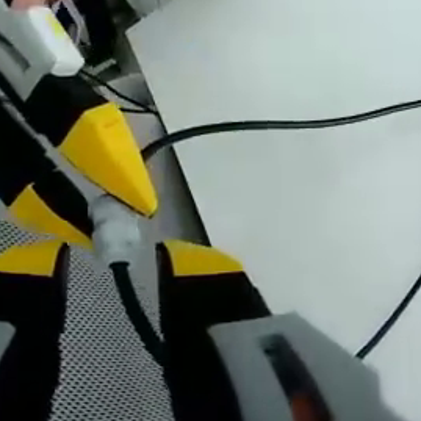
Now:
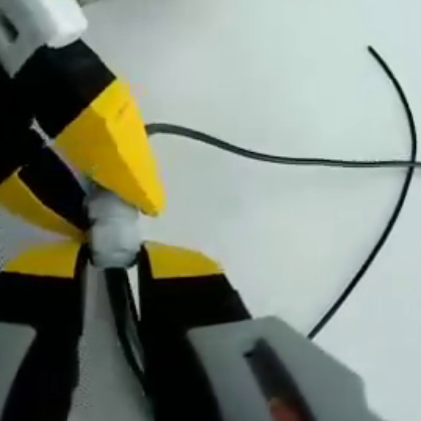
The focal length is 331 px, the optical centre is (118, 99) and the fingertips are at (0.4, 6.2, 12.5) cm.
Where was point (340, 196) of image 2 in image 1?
out of view
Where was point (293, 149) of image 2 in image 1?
[364, 104]
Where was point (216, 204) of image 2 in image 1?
[294, 183]
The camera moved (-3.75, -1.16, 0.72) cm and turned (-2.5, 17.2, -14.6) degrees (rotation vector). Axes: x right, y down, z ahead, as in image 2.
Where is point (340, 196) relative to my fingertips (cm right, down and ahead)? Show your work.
Match in image 1: out of view, so can't triangulate
Depth by eye ≈ 26.0 cm
Right of the camera ≈ 21.6 cm
Down from the camera ≈ 9.5 cm
Offset = (right, down, depth) − fingertips = (21.6, 9.5, 26.0) − (0.4, 6.2, 12.5) = (21.2, 3.3, 13.5) cm
If I closed now, would that point be between the fingertips? no
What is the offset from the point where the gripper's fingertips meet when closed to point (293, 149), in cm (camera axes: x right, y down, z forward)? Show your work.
Match in image 1: (364, 104)
Lens distortion: too large to triangulate
Depth by eye ≈ 31.3 cm
Right of the camera ≈ 18.5 cm
Down from the camera ≈ 5.3 cm
Offset = (right, down, depth) − fingertips = (18.5, 5.3, 31.3) − (0.4, 6.2, 12.5) = (18.1, -0.9, 18.8) cm
If I closed now, would that point be between the fingertips? no
